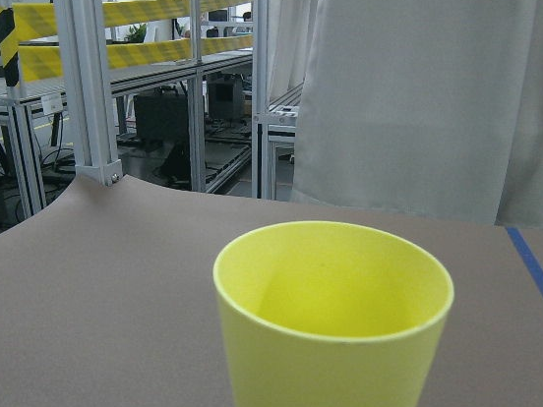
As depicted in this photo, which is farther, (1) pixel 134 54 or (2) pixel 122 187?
(1) pixel 134 54

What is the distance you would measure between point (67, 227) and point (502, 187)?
0.804m

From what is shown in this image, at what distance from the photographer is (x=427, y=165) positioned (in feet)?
3.157

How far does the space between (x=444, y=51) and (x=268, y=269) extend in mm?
828

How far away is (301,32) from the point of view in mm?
1348

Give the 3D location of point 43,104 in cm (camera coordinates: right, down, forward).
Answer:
(-61.6, -26.7, 123.5)

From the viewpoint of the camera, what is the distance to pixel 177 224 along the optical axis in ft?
1.330

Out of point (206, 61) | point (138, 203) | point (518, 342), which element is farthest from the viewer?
point (206, 61)

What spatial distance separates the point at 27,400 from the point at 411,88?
0.871m

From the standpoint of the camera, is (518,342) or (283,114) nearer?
(518,342)

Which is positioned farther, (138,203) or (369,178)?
(369,178)

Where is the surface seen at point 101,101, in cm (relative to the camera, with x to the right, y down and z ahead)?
(-16.1, -9.7, 43.4)

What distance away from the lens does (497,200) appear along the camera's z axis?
2.962 ft

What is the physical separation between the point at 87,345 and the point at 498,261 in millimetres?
296

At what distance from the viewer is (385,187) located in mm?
1009

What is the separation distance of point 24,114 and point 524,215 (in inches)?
47.97

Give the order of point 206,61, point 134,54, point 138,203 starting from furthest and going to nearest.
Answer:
point 206,61 > point 134,54 > point 138,203

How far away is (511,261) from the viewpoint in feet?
1.153

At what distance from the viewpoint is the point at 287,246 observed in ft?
0.623

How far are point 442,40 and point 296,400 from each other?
2.900 feet

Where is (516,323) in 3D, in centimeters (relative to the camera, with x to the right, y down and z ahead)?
(15.1, 7.4, 27.9)

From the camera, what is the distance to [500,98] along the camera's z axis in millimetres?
848

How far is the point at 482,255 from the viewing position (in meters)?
0.361
